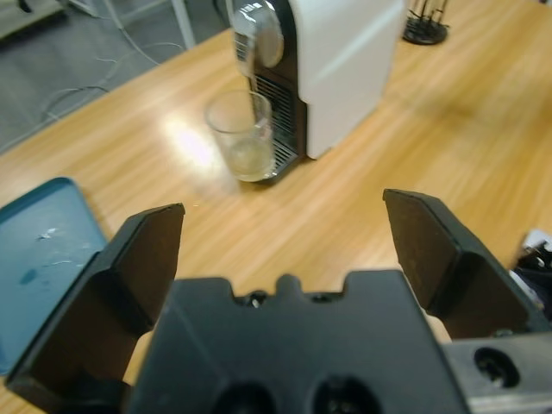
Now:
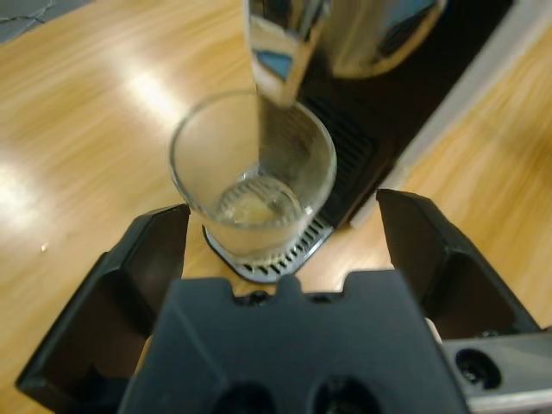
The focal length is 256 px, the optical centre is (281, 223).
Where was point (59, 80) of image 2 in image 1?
[150, 107]
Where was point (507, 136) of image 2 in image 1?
[420, 105]
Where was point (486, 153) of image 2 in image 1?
[402, 116]
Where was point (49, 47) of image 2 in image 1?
[141, 91]
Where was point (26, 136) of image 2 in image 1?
[136, 134]
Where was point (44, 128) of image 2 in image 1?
[145, 130]
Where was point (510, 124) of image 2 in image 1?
[423, 98]
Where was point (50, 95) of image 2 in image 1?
[146, 114]
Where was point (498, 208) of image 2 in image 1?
[408, 144]
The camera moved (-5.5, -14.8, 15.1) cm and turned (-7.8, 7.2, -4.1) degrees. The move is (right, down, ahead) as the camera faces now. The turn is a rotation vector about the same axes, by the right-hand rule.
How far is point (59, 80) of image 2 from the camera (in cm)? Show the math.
In image 1: (150, 107)
Lens distortion: too large to triangulate
Estimated depth ≈ 25.2 cm
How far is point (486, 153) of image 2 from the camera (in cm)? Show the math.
In image 1: (402, 116)
Lens distortion: small
Corrected for the turn = (402, 116) rotated by (7.8, -7.2, 4.1) degrees = (380, 88)
Disparity in x = 380 - 486 = -106 px
Pixels from centre = 380 - 281 = 99 px
Depth = (focal length × move right - pixels from centre × move ahead) / disparity = (256 × (-5.5) - 99 × 15.1) / (-106) = (-1408 - 1494.9) / (-106) = -2902.9 / (-106) = 27.4 cm
